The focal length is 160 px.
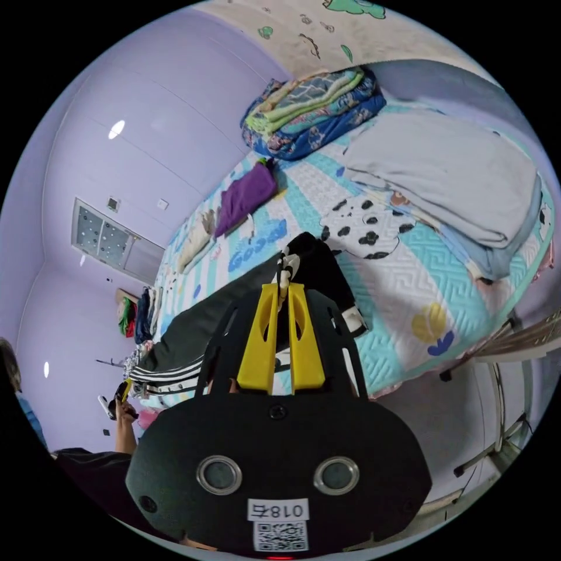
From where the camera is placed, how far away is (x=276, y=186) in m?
0.44

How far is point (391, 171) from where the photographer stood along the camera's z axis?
17.1cm

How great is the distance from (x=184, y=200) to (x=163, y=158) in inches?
16.35

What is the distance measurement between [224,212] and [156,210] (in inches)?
46.73

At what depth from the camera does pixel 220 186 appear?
41.02 inches

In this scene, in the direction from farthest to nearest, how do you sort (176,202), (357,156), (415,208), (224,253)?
(176,202), (224,253), (357,156), (415,208)

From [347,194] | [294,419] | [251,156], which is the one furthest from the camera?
[251,156]

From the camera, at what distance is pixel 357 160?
0.715 feet

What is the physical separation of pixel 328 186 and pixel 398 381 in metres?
0.42

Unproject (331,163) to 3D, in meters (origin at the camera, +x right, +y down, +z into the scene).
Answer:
(0.142, -0.345, 0.378)

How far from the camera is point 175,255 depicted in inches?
40.59

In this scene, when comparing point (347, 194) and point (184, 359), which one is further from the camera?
point (184, 359)

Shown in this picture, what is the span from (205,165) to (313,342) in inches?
57.84

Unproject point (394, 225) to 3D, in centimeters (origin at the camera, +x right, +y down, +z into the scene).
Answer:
(18.2, -9.7, 21.9)

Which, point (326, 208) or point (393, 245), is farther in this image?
point (326, 208)

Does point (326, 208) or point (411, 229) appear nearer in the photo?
point (411, 229)

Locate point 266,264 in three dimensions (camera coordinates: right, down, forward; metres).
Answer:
(-0.033, -0.047, 0.359)

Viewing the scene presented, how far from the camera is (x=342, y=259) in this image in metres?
0.26

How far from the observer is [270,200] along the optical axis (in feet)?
1.59

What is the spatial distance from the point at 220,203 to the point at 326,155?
661mm

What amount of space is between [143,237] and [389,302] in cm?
201.8

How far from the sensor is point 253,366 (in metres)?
0.07

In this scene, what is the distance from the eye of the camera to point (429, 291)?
0.504ft
